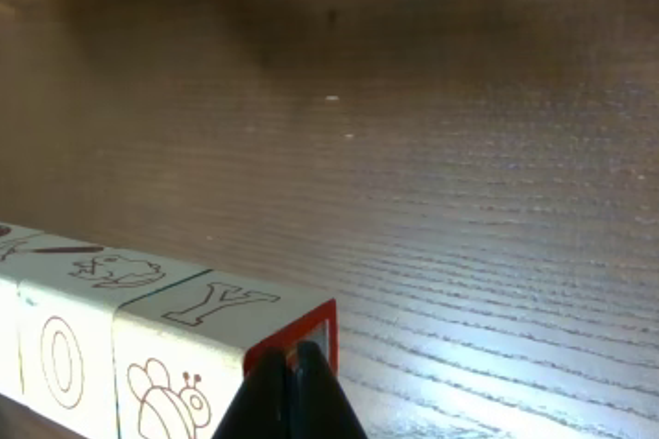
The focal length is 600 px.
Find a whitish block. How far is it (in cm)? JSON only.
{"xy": [192, 332], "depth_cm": 10.2}
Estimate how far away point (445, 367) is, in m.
0.234
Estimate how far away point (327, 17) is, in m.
0.251
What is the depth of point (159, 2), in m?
0.299
